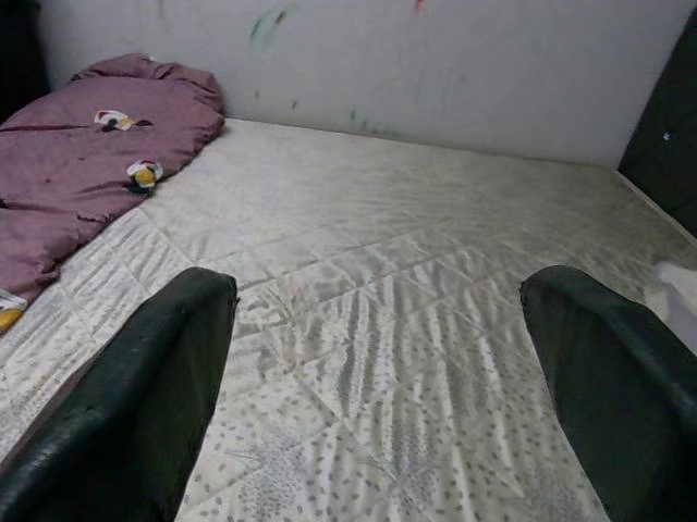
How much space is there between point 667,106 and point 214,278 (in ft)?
4.599

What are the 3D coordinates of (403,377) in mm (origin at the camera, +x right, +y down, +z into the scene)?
(70, 154, 567)

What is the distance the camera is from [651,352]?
6.6cm

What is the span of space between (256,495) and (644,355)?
1.445 feet

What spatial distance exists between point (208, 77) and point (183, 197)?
0.531m

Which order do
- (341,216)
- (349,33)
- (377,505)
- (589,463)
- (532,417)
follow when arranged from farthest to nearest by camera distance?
(349,33) → (341,216) → (532,417) → (377,505) → (589,463)

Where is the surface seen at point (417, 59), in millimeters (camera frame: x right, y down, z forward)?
(192, -548, 1229)

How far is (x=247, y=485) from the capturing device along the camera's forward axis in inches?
17.11

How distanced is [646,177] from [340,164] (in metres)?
0.815

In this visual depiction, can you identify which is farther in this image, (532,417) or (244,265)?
(244,265)

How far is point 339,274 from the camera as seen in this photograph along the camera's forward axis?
2.429ft

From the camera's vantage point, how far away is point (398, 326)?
648 millimetres

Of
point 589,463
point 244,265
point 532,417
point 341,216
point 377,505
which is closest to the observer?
point 589,463

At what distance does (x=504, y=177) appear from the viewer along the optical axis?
1179mm

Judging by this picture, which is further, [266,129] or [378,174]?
[266,129]

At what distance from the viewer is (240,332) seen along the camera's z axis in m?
0.606

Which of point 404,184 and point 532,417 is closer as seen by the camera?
point 532,417

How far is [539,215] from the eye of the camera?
3.303ft

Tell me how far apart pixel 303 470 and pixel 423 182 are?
0.791m

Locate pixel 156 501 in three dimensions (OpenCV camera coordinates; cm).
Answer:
(-2.9, 3.7, 6.7)

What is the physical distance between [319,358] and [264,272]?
0.666 ft

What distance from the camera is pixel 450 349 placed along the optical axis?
62.0 centimetres

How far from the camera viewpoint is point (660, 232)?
3.295ft
